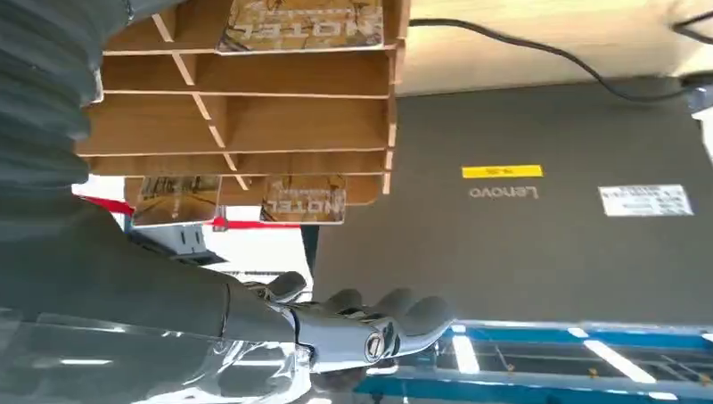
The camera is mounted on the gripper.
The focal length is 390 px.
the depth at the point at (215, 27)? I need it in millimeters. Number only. 184
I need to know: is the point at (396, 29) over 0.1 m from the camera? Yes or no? yes
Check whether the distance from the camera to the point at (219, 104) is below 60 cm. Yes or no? yes
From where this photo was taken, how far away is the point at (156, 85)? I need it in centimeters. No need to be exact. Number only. 21
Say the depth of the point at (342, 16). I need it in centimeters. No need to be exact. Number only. 15
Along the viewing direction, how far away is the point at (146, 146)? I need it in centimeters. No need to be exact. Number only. 24
